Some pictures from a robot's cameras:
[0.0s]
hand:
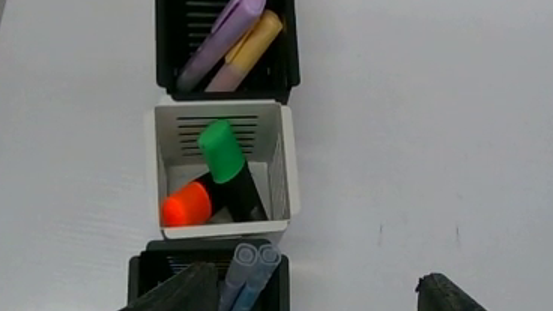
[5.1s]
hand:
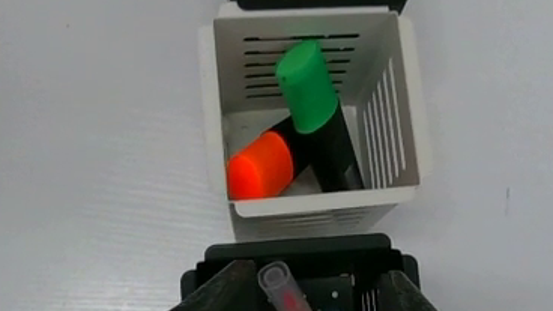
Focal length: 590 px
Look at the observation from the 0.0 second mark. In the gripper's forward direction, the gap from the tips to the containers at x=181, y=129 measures 201 millimeters.
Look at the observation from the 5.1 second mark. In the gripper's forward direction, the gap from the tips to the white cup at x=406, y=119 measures 100 millimeters.
